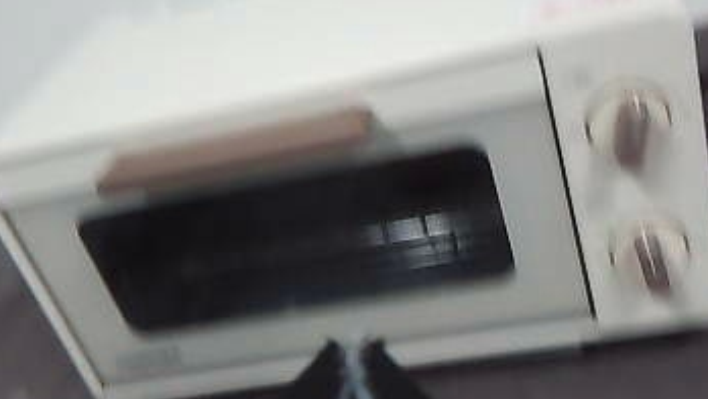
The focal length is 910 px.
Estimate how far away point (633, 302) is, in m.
0.475
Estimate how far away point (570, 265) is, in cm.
47.0
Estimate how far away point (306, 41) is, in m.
0.490
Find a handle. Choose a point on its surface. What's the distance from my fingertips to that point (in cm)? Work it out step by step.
Where the fingertips would meet: pixel (359, 361), depth: about 13.4 cm
Handle: pixel (314, 135), depth: about 41.8 cm
Forward = object depth - fingertip depth = 41.8 - 13.4 = 28.4 cm
Right of the fingertips: about -2.1 cm
Down from the fingertips: about -4.8 cm
Total distance = sqrt(forward^2 + right^2 + down^2) = sqrt(28.4^2 + (-2.1)^2 + (-4.8)^2) = 28.9 cm
